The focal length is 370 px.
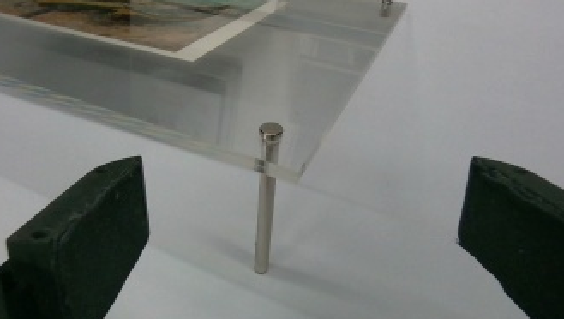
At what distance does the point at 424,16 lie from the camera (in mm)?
296

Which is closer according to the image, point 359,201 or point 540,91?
point 359,201

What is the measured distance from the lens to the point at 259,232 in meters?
0.147

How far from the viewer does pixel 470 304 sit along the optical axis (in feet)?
0.491

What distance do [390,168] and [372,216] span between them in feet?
0.105

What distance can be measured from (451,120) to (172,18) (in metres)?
0.176

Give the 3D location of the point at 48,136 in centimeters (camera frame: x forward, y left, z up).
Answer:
(21.3, 13.7, 1.4)

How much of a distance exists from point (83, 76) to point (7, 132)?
10.1 cm

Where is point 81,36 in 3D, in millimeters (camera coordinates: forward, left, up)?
(186, 103, 63)

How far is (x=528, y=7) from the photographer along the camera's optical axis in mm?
302

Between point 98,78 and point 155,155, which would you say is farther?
point 155,155

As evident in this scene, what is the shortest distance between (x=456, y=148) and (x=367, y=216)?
70mm

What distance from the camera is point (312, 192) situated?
0.609ft

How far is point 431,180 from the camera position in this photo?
19.0cm

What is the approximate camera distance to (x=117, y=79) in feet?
0.512

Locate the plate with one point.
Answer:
(287, 64)

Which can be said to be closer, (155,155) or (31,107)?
(155,155)

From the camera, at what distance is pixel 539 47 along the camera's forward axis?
26.5 cm
